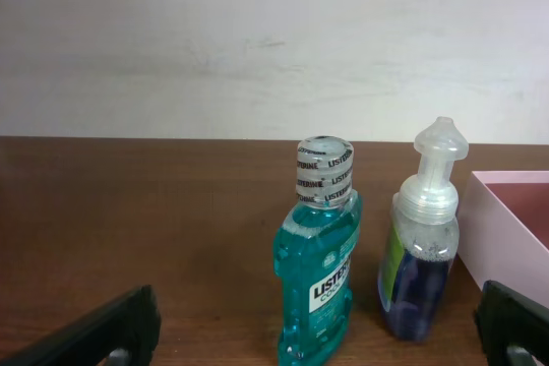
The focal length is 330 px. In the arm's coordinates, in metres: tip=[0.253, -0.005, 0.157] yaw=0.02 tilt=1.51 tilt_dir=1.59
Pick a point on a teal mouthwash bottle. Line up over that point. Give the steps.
Teal mouthwash bottle: pixel (316, 237)
Going straight down, the gripper lands: below the picture
Error right in the picture ~ 0.001 m
Error up in the picture ~ 0.076 m
Picture right, in the arm's axes = (cos(yaw), sin(yaw)) = (cos(0.02), sin(0.02)) = (1.000, 0.020)
Picture up, in the arm's axes = (-sin(yaw), cos(yaw)) = (-0.020, 1.000)
Move = error right * picture right + error up * picture up = 0.001 * (1.000, 0.020) + 0.076 * (-0.020, 1.000) = (-0.001, 0.076) m
Target = tip + move = (0.253, -0.005) + (-0.001, 0.076) = (0.252, 0.071) m
Length of the move = sqrt((-0.001)**2 + 0.076**2) = 0.076 m
Lined up before the move (within 0.02 m)? 0.076 >= 0.02, so no
